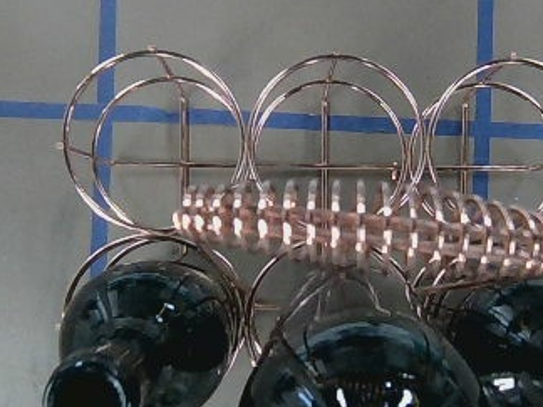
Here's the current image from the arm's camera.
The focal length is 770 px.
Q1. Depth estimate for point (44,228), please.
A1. Approximately 48.9 cm

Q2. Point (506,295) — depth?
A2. Approximately 32.5 cm

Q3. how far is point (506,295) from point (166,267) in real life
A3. Approximately 14.5 cm

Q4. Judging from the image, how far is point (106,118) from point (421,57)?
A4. Approximately 19.9 cm

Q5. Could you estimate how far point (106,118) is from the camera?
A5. Approximately 49.1 cm

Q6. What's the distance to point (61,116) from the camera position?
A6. Approximately 49.2 cm

